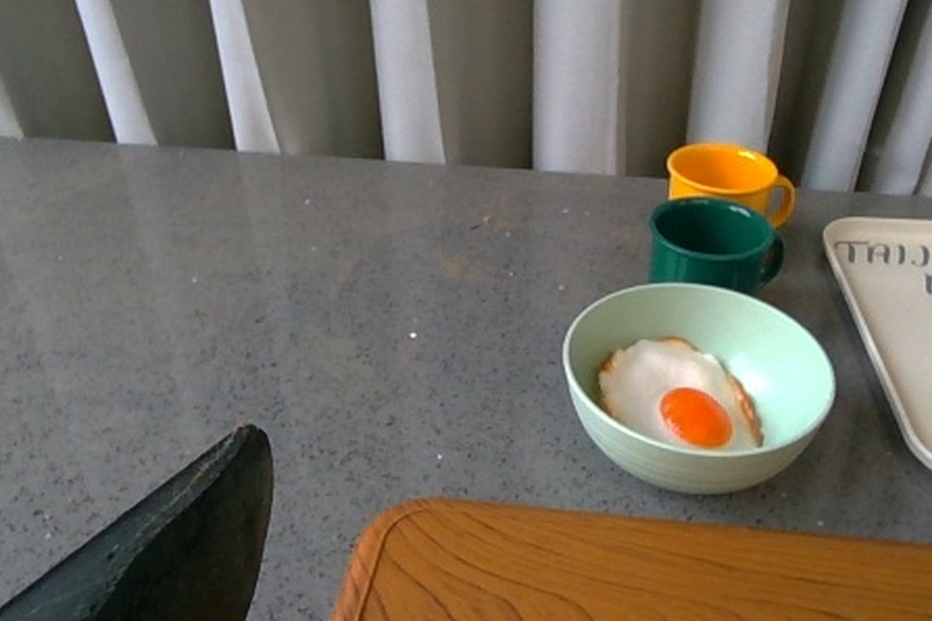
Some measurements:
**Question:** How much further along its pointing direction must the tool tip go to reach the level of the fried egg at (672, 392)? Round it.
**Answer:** approx. 10 inches

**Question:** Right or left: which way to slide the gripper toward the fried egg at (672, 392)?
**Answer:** right

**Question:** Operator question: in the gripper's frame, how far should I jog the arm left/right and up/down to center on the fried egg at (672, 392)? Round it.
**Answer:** right: 3 inches, then down: 7 inches

